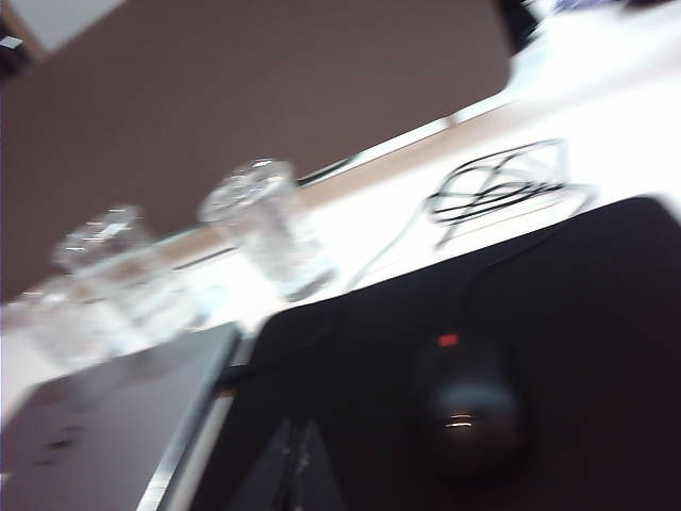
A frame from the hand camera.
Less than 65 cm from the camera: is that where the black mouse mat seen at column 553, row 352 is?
Yes
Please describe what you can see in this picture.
A blurry, tilted view of a white desk shows a dark mouse on a black mat, a coiled black cable, a flat silver-grey object that may be a closed laptop, and some clear glass-like containers in front of a brown panel.
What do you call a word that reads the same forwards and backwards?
A palindrome
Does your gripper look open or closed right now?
It looks closed or nearly closed
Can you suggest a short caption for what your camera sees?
Blurry desk with mouse and clear glasses
